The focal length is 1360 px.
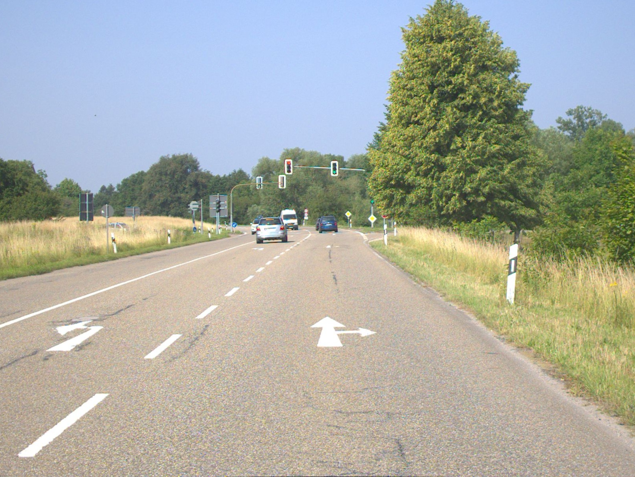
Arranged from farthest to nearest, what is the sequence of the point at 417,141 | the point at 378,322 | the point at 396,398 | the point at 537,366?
the point at 417,141 > the point at 378,322 > the point at 537,366 > the point at 396,398

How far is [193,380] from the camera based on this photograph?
1257 centimetres

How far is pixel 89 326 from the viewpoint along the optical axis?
19055 mm

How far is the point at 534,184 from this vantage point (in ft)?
251

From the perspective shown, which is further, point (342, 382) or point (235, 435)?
point (342, 382)

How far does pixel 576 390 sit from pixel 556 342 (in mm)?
3082

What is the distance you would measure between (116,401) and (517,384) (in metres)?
3.58

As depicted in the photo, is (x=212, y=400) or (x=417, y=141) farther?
(x=417, y=141)

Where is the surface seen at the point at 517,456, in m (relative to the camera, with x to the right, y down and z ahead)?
(1.26, 1.36, 8.59)

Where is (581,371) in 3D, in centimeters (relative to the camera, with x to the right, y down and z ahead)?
(248, 123, 1275)

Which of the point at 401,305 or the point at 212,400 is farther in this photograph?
the point at 401,305

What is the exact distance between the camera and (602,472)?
811 centimetres

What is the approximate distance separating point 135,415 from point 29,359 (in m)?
4.60

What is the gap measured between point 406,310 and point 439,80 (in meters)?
56.6

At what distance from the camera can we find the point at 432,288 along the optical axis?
2731cm

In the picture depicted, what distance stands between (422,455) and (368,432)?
3.10 ft

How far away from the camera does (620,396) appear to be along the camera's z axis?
11.0 m

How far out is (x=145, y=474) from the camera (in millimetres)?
8070

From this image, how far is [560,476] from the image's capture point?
312 inches

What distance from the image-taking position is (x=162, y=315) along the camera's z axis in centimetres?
2079

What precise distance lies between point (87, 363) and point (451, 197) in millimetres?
62023

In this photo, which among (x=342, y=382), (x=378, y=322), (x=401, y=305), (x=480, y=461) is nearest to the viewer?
(x=480, y=461)

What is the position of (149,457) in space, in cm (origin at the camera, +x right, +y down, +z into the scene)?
(-106, 137, 860)
